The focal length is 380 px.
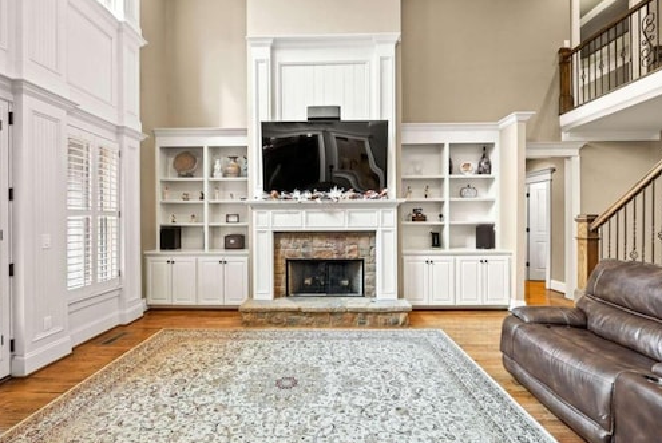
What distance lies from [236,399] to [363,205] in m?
3.02

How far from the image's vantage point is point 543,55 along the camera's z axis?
6.12m

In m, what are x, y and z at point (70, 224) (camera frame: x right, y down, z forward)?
(-2.59, 0.03, 3.77)

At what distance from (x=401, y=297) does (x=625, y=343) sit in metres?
2.96

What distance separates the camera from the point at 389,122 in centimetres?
522

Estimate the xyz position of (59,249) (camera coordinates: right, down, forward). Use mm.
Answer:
(-2527, 265, 3529)

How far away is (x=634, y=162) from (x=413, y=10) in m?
4.24

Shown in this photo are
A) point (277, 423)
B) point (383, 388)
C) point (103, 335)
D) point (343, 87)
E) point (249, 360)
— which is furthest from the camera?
point (343, 87)

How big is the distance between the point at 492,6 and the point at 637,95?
2595 mm

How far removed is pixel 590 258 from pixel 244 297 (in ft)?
13.6

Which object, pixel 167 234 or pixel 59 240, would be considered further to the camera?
pixel 167 234

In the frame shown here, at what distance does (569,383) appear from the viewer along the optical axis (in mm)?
2183

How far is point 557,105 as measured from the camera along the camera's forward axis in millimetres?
6115

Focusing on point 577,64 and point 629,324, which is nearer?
point 629,324

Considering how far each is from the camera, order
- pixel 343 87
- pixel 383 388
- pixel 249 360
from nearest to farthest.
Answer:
pixel 383 388 → pixel 249 360 → pixel 343 87

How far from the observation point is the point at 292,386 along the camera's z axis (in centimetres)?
286

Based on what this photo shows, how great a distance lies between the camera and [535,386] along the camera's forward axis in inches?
101

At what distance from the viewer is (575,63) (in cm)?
606

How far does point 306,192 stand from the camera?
5127 millimetres

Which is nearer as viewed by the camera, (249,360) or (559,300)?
(249,360)

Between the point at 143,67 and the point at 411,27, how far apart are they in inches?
159

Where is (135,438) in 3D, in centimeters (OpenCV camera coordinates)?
(-113, 125, 218)

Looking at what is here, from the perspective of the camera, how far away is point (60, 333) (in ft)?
11.5
